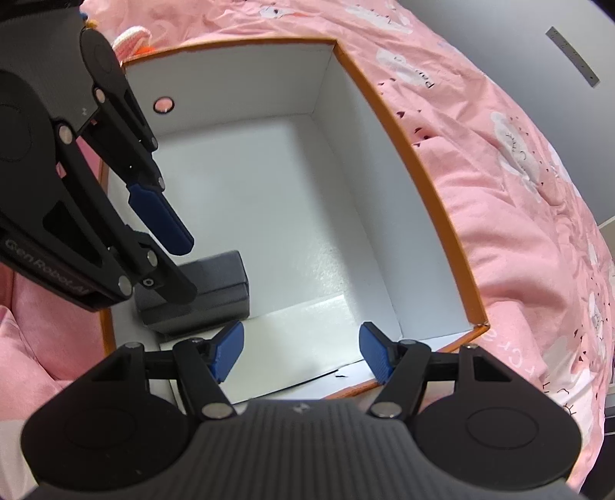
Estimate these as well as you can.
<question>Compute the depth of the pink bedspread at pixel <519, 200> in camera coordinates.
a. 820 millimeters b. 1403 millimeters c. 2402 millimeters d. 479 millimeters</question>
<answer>d.</answer>
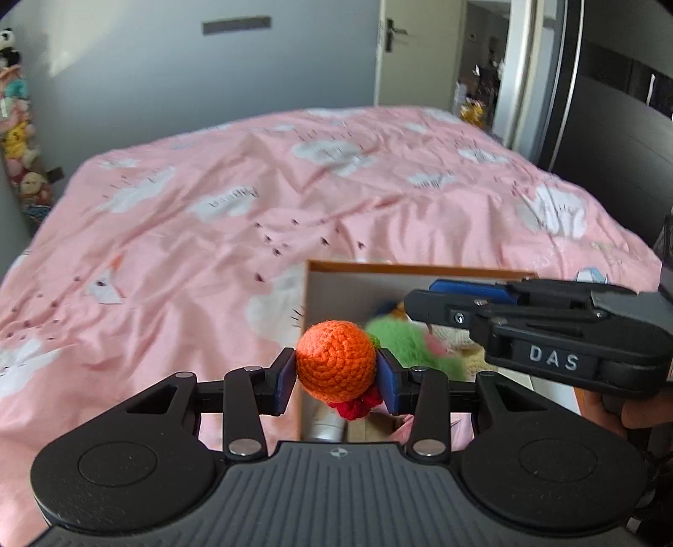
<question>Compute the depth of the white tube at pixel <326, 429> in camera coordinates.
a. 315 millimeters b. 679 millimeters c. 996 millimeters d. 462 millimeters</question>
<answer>a.</answer>
